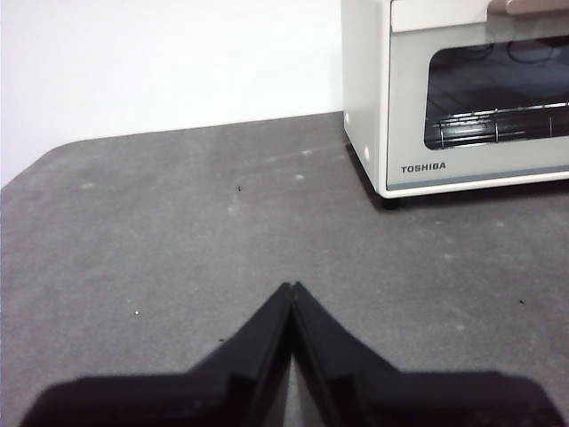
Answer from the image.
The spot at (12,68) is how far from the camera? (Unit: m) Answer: 0.647 metres, roughly.
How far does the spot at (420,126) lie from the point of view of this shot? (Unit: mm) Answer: Its depth is about 356 millimetres.
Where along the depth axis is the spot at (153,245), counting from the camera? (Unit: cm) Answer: It's roughly 40.2 centimetres from the lens.
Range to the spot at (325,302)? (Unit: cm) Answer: 30.9 centimetres.
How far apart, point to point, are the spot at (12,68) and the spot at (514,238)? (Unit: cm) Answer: About 75.1 centimetres.
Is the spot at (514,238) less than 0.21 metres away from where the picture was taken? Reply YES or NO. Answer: NO
